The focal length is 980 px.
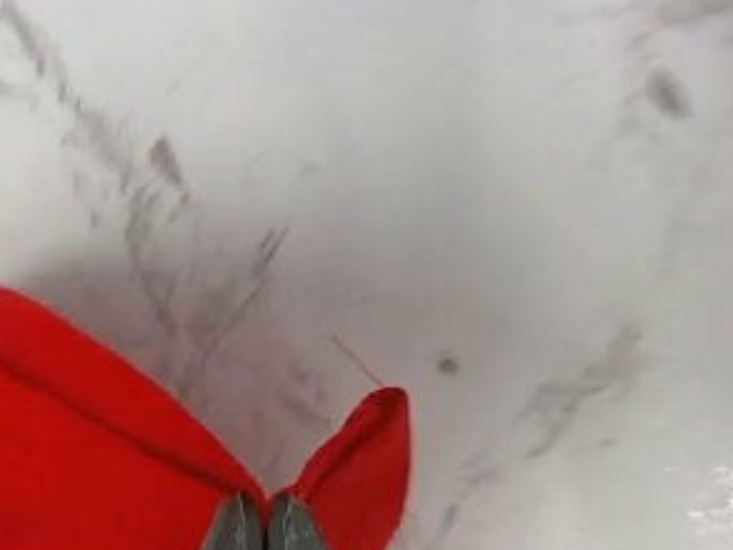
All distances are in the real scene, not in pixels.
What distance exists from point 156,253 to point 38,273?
0.125ft

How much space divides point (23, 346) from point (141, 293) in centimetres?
3.5

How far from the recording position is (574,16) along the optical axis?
0.809 ft

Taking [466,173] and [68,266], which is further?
[68,266]

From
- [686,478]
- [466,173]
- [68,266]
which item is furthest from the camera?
[68,266]

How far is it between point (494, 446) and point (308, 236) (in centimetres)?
7.2

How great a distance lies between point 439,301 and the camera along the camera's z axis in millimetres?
247

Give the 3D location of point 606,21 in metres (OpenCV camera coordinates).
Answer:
(0.056, -0.059, 0.245)

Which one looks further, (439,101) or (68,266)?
(68,266)

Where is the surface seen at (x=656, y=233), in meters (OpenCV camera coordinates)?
(0.067, -0.009, 0.236)

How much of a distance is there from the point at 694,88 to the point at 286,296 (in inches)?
4.30

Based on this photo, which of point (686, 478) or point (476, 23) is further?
point (476, 23)

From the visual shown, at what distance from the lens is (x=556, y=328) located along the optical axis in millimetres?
240

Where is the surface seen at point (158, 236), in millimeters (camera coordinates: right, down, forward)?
(-57, -10, 268)

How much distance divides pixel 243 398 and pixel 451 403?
55 millimetres

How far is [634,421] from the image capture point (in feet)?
0.76

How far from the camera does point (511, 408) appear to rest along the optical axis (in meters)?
0.24

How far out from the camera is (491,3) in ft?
0.83

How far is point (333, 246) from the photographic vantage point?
0.26m

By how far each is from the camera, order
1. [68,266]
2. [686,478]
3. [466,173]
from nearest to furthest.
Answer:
1. [686,478]
2. [466,173]
3. [68,266]

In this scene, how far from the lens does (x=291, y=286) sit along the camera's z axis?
0.26 metres

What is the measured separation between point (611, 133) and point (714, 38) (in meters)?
0.03

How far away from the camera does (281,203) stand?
0.26 meters
